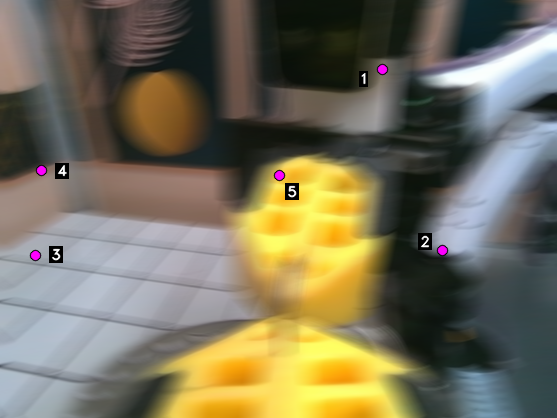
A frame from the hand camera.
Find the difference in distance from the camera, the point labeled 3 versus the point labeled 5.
521 mm

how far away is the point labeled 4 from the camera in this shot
771 mm

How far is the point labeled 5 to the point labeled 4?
838 mm

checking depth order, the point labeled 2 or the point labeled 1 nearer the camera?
The point labeled 1

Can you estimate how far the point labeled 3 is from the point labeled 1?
733 mm

